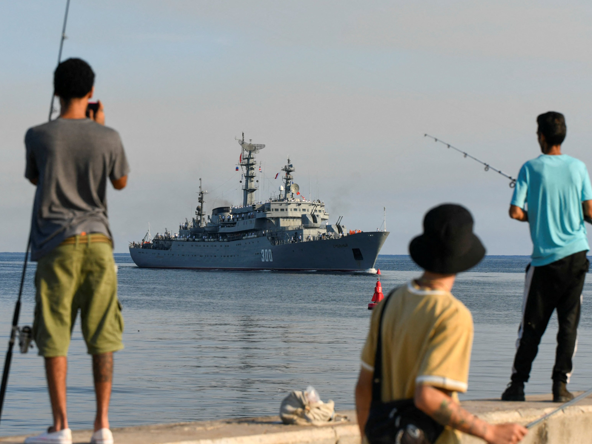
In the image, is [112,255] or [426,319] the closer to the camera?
[426,319]

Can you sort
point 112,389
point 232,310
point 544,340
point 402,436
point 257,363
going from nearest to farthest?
1. point 402,436
2. point 112,389
3. point 257,363
4. point 544,340
5. point 232,310

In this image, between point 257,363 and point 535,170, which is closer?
point 535,170

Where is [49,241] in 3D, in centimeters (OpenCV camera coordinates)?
(-106, 8, 652)

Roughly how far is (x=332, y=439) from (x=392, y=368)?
316 centimetres

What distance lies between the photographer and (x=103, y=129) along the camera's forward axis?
22.1ft

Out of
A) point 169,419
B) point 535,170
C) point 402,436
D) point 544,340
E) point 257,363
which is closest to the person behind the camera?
point 402,436

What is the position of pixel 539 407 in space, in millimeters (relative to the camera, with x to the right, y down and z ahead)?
(1371, 1046, 8649)

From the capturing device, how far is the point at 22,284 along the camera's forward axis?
7730 millimetres

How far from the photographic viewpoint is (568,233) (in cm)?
881

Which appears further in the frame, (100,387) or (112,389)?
(112,389)

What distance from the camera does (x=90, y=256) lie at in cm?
660

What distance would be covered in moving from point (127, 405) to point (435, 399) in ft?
50.4

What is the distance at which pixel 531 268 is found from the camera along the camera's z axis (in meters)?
9.06

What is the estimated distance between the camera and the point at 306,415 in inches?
307

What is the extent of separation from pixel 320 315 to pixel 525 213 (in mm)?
45092

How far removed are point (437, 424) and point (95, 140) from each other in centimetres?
303

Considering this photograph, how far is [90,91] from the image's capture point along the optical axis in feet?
22.6

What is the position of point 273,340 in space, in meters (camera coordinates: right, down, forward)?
(-0.53, 2.83, 36.39)

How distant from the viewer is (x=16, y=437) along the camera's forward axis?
281 inches

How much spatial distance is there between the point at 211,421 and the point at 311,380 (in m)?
15.5

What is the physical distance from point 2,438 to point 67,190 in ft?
4.42

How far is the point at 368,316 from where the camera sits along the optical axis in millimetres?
52823
